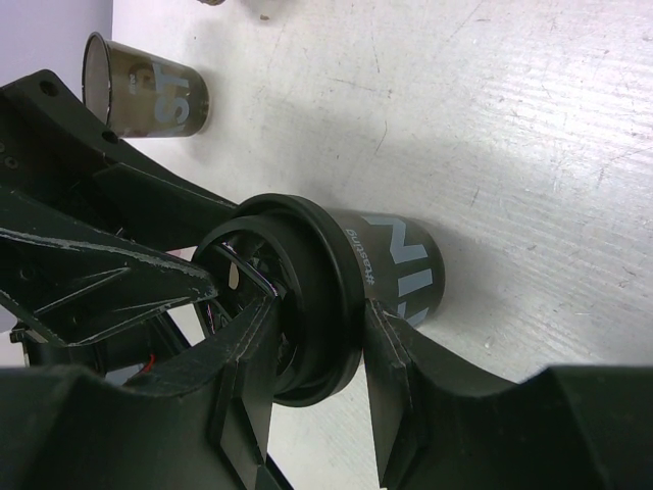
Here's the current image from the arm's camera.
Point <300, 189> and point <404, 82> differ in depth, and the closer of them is point <404, 82>.
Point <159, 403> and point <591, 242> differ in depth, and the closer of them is point <159, 403>.
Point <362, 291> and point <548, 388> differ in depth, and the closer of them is point <548, 388>.
